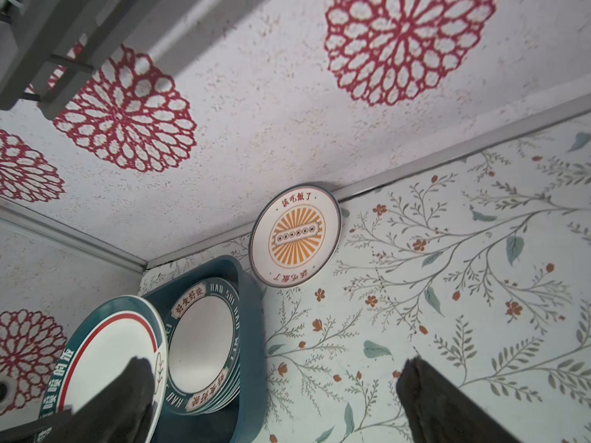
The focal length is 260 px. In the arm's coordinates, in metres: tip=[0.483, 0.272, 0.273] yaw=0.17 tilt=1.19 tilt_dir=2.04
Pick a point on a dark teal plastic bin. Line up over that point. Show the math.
Dark teal plastic bin: at (193, 440)
Going straight down, the gripper lands at: (426, 405)
Offset right in the picture ≈ -0.329 m
Offset up in the picture ≈ -0.031 m
Picture right, in the arm's axes = (cos(yaw), sin(yaw)) = (cos(0.17), sin(0.17)) = (0.986, 0.169)
Picture up, in the arm's axes = (-sin(yaw), cos(yaw)) = (-0.169, 0.986)
Move = offset right * picture right + offset up * picture up = -0.329 * (0.986, 0.169) + (-0.031) * (-0.169, 0.986) = (-0.319, -0.086) m
New position = tip + move = (0.483, 0.272) + (-0.319, -0.086) = (0.164, 0.186) m
Distance to move = sqrt((-0.319)^2 + (-0.086)^2) = 0.330 m
Lined up to begin with (within 0.02 m)? 0.330 >= 0.02, so no
